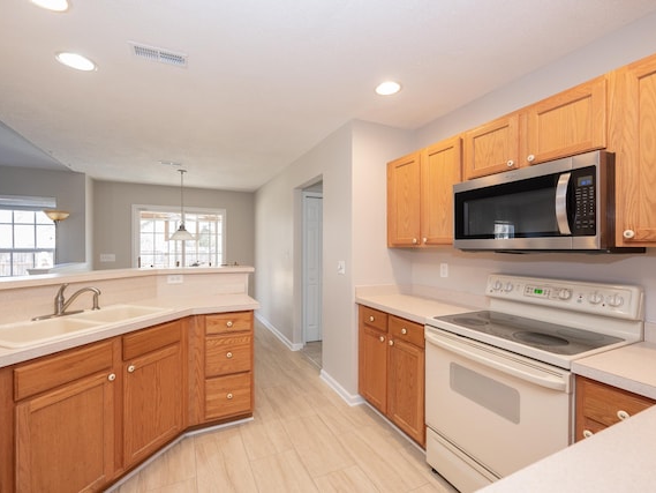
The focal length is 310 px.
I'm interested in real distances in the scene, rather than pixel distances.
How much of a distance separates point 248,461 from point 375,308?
131 centimetres

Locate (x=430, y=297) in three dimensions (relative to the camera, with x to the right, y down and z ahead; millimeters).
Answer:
(869, 431, 2666)

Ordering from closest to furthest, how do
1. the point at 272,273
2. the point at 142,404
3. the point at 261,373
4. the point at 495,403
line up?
the point at 495,403 → the point at 142,404 → the point at 261,373 → the point at 272,273

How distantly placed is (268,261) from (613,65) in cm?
458

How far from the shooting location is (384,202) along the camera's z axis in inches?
109

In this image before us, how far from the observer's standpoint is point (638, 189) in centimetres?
129

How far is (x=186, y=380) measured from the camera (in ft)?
7.12

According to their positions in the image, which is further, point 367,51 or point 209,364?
point 209,364

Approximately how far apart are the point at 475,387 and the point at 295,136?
2566mm

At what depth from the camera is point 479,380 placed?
158 cm

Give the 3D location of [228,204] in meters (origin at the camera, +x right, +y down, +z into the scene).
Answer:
(-1.92, -0.80, 6.05)

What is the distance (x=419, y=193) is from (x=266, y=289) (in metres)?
3.57

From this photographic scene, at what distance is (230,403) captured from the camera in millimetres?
2318

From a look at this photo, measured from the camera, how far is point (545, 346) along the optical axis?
54.4 inches

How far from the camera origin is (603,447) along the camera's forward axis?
690 mm

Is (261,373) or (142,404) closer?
(142,404)

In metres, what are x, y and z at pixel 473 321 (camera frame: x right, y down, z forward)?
(0.84, 0.44, 1.83)

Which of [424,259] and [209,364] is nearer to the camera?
[209,364]

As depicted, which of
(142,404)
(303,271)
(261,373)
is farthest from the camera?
(303,271)

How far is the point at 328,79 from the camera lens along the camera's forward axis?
6.66 feet

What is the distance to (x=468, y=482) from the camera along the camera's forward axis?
5.28ft

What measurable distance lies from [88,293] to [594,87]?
3131 mm

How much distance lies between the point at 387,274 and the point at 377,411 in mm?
1108
